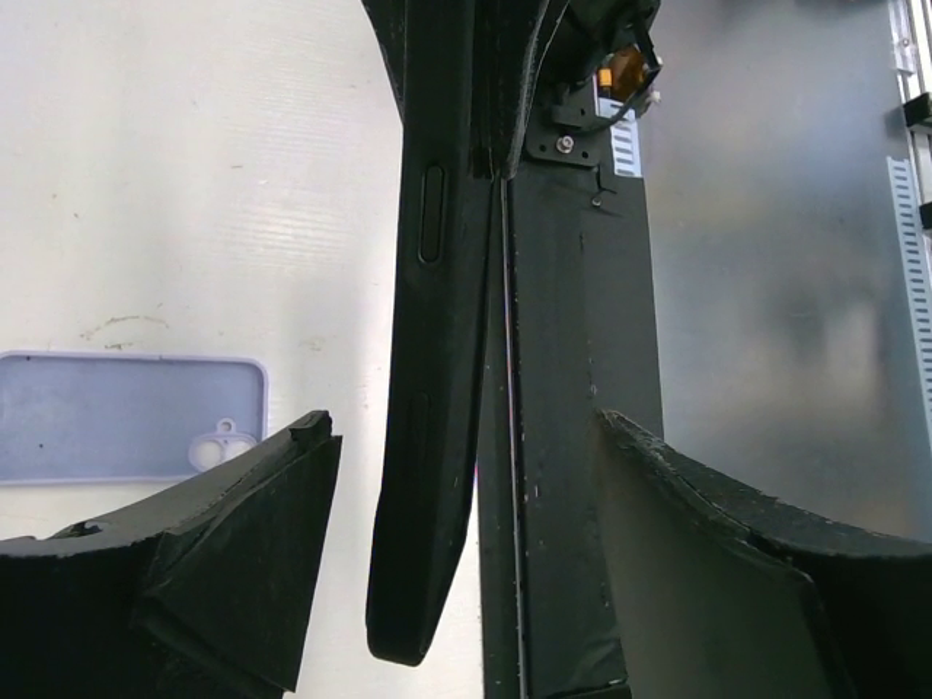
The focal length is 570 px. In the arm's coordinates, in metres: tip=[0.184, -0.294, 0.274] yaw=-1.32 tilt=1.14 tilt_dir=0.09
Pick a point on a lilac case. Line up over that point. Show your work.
Lilac case: pixel (85, 418)
Spot straight below the gripper: (352, 464)
Gap right in the image ≈ -0.157 m
Gap up in the image ≈ 0.022 m
Image right, in the arm's axes = (cos(yaw), sin(yaw)) = (cos(-1.32), sin(-1.32)) = (0.248, -0.969)
Image up, in the arm's axes = (-sin(yaw), cos(yaw)) = (0.969, 0.248)
Move = gap right × image right + gap up × image up = -0.157 × (0.248, -0.969) + 0.022 × (0.969, 0.248) = (-0.018, 0.158) m
New position = tip + move = (0.184, -0.294) + (-0.018, 0.158) = (0.166, -0.136) m
Distance to move = √((-0.018)² + 0.158²) = 0.159 m
Already lined up (within 0.02 m)? 0.159 ≥ 0.02, so no
